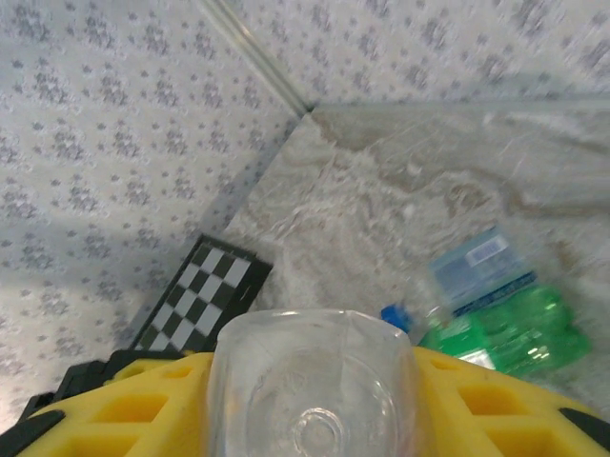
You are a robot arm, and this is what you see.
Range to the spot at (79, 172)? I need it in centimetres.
The camera is 60 cm from the spot at (79, 172).
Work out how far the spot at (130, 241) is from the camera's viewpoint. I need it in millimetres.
It's about 676 mm away.
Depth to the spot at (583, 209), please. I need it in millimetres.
352 mm from the camera.
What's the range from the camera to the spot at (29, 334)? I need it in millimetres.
Looks like 608 mm.
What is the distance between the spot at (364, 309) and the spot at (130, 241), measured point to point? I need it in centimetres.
Best guess: 46 cm.
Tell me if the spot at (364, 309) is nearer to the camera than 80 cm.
Yes.
